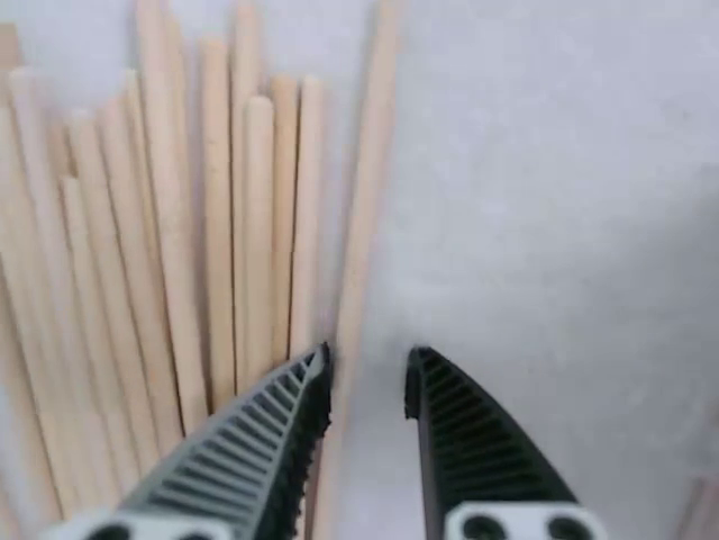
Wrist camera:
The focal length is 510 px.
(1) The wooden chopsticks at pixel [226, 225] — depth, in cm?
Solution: 11.8
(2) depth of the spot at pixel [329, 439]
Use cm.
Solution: 13.5
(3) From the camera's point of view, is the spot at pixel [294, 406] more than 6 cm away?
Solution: Yes.
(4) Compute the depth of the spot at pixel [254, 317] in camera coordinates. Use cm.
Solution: 12.0
